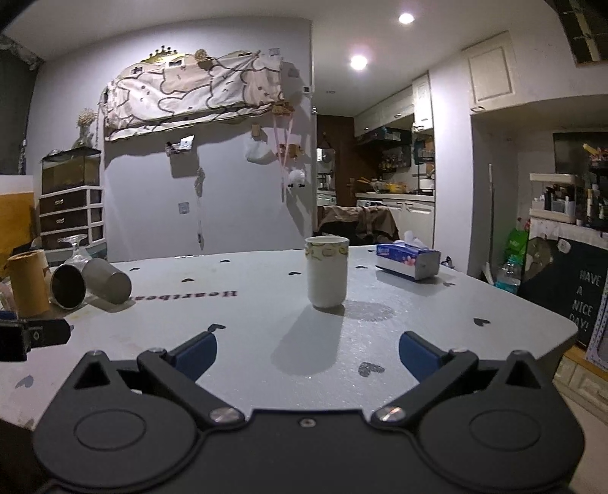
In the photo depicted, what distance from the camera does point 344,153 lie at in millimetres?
3537

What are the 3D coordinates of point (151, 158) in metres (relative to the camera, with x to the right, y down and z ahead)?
(-0.816, -0.539, 1.208)

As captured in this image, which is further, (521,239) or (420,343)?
(521,239)

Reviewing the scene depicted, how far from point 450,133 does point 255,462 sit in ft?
7.178

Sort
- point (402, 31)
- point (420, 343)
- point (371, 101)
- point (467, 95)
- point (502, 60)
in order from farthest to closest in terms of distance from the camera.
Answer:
1. point (371, 101)
2. point (467, 95)
3. point (402, 31)
4. point (502, 60)
5. point (420, 343)

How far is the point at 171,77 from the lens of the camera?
1.104 meters

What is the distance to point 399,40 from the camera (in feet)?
4.536

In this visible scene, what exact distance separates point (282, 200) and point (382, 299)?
1.072 m

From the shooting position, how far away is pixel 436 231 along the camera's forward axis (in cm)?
205.7

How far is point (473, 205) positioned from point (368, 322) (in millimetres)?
1659

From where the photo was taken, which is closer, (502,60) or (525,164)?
(502,60)

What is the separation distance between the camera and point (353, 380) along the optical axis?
10.02 inches

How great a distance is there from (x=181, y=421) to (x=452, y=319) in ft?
1.299

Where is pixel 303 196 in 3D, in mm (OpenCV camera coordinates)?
(-39, -347, 1441)

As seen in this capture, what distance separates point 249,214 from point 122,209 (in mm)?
703

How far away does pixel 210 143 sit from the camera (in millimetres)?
1268

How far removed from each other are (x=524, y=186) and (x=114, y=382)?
2369 millimetres

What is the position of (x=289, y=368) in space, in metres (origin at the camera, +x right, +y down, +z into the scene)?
(-0.022, 0.108, 0.277)

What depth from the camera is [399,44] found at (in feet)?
4.701

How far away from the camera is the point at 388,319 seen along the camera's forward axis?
382 millimetres

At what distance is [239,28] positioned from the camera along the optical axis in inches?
44.50

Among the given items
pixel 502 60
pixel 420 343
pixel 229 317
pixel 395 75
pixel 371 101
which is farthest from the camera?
pixel 371 101

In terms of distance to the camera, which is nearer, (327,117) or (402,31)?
(402,31)
